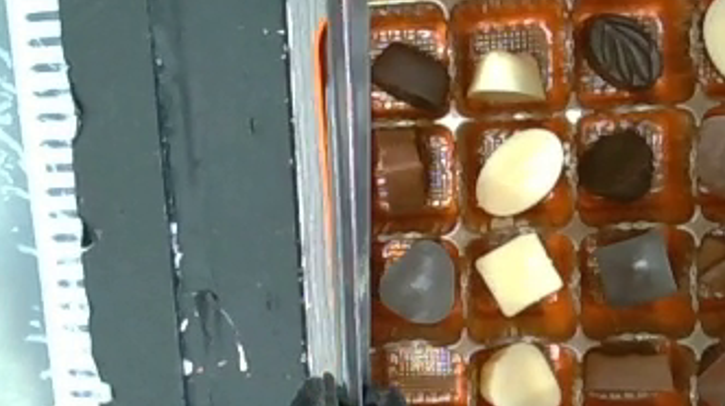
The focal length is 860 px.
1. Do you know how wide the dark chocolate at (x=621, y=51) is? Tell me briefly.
The physical width of the dark chocolate at (x=621, y=51) comes out to 2.9 centimeters.
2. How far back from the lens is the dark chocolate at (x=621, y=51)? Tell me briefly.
The depth of the dark chocolate at (x=621, y=51) is 32.6 centimeters.
